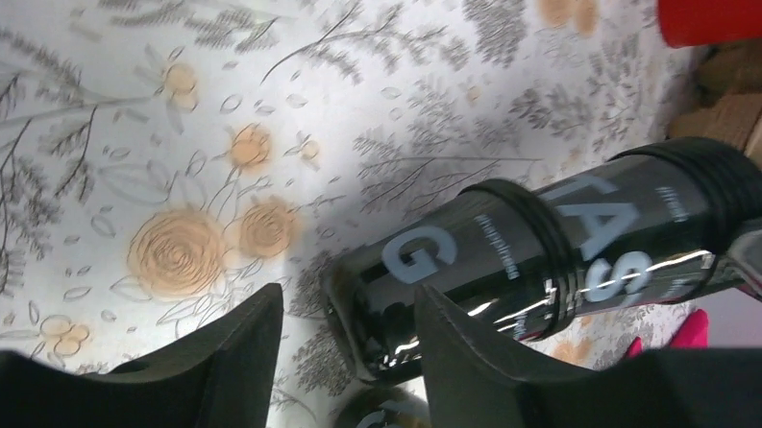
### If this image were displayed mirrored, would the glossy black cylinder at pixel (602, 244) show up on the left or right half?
left

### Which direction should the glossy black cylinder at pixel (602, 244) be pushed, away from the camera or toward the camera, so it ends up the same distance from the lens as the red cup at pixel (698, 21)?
away from the camera

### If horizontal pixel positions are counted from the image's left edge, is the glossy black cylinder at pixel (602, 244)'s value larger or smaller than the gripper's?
larger

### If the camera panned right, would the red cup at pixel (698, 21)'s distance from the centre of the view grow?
no

